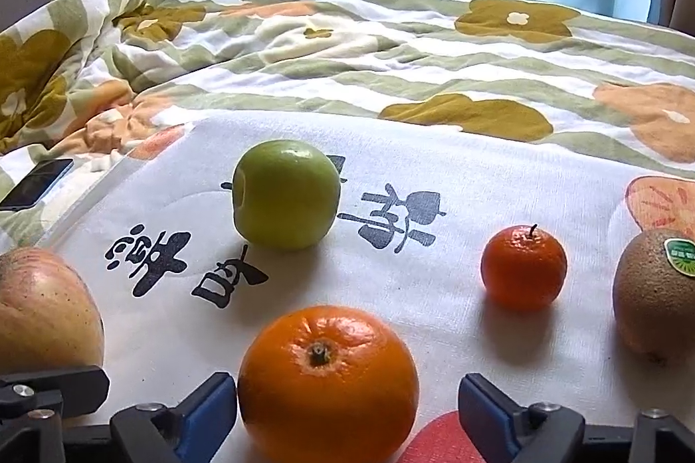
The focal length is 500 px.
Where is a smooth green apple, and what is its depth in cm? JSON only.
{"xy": [286, 201], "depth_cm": 21.9}
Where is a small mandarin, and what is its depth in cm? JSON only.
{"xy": [523, 268], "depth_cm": 18.9}
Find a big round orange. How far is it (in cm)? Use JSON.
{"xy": [327, 388], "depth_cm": 13.9}
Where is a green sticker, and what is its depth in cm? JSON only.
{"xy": [685, 258], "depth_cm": 16.4}
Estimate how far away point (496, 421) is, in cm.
10.5
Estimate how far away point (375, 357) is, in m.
0.146
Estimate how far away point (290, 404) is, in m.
0.140
